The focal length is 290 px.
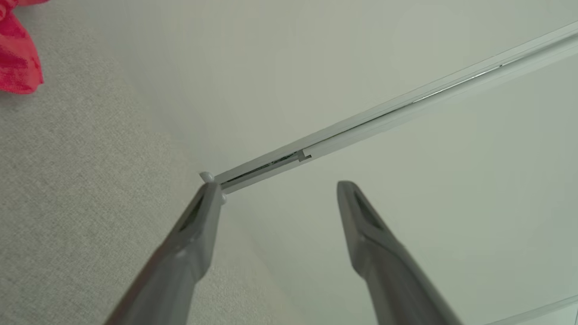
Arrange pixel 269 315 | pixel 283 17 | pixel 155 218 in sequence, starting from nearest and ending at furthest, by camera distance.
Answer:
pixel 155 218, pixel 269 315, pixel 283 17

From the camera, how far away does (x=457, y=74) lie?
69.5cm

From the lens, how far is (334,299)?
101.0cm

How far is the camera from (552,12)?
0.646 meters

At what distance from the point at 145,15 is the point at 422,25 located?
1.902 ft

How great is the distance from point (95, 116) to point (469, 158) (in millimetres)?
859

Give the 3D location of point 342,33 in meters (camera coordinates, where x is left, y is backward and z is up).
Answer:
(-0.114, -0.633, 0.277)

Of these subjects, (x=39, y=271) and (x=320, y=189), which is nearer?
(x=39, y=271)

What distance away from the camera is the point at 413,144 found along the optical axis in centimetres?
77.0

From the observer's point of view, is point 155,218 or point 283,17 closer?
point 155,218

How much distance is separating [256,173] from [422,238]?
1.834ft

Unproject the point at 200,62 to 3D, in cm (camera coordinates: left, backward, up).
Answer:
(19.2, -63.9, 21.8)

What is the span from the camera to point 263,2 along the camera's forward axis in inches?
23.37

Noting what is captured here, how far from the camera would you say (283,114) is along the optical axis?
0.709 m

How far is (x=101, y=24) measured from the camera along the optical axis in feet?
1.925

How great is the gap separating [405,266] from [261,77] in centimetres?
64.0

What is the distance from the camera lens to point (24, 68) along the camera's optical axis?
178mm

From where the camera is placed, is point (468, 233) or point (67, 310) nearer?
point (67, 310)

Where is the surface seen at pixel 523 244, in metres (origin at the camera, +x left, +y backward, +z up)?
(-0.781, -0.959, -0.274)

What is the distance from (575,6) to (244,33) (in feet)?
2.450

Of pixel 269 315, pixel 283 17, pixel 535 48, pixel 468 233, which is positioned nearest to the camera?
pixel 269 315

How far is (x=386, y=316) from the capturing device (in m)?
0.064

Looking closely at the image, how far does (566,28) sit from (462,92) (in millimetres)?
264
